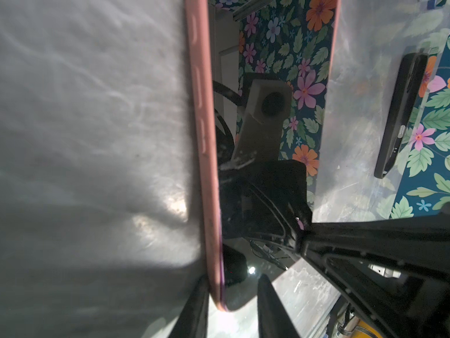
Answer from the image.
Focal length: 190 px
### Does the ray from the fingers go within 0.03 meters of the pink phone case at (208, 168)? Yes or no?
no

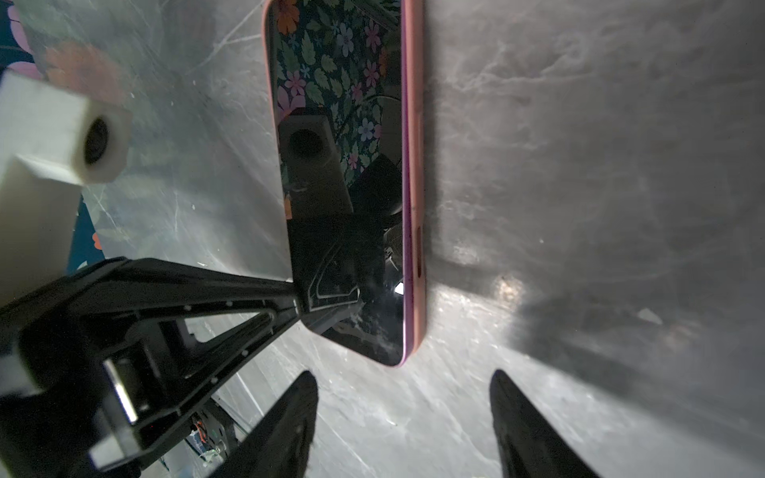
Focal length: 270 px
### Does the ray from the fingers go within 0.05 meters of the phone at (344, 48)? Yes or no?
no

